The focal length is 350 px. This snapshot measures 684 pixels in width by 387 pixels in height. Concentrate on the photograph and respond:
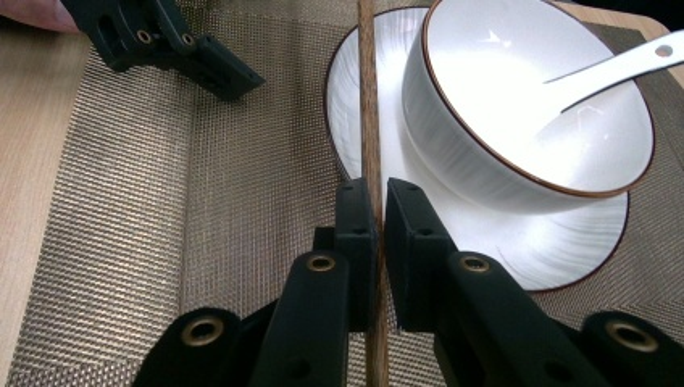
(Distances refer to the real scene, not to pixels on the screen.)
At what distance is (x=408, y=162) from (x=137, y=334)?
0.496ft

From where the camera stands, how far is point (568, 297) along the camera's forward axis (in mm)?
195

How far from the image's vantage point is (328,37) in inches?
9.29

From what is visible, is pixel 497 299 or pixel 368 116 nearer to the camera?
pixel 497 299

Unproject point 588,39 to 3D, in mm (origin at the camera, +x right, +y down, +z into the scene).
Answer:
(125, -78, 176)

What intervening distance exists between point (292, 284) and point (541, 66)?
0.180m

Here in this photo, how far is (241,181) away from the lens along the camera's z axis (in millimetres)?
178

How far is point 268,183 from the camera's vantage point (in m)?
0.181

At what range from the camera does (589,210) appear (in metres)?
0.201

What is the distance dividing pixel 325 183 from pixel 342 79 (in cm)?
5.5

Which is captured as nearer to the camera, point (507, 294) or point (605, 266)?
point (507, 294)

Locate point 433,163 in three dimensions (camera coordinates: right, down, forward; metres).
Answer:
(0.042, -0.014, 0.162)

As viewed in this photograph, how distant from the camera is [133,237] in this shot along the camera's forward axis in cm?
15.4

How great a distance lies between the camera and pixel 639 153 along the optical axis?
150 mm

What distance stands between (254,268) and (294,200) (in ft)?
0.129

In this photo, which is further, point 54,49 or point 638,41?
point 638,41

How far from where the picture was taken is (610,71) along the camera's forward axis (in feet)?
0.553

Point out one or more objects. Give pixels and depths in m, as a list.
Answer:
- white bowl [518,121]: 0.177 m
- white plate [555,242]: 0.191 m
- white spoon [613,68]: 0.168 m
- woven bronze placemat [163,212]: 0.162 m
- thin wooden chopstick [368,121]: 0.123 m
